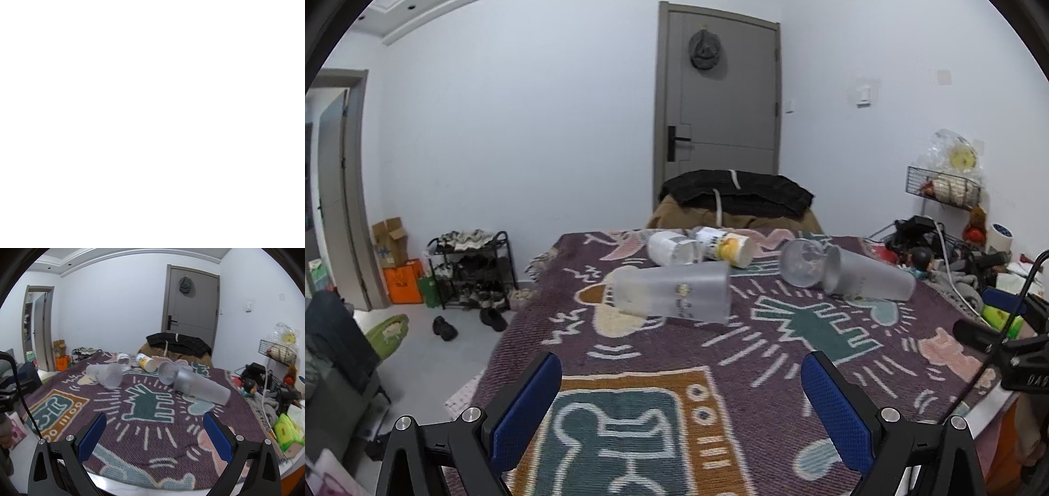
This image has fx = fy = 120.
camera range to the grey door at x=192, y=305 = 151 cm
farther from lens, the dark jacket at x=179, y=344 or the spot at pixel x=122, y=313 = the spot at pixel x=122, y=313
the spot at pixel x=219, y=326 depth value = 148 cm
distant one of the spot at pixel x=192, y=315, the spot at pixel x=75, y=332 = the spot at pixel x=75, y=332
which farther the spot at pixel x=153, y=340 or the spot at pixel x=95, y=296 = the spot at pixel x=95, y=296
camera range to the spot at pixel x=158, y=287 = 144 cm
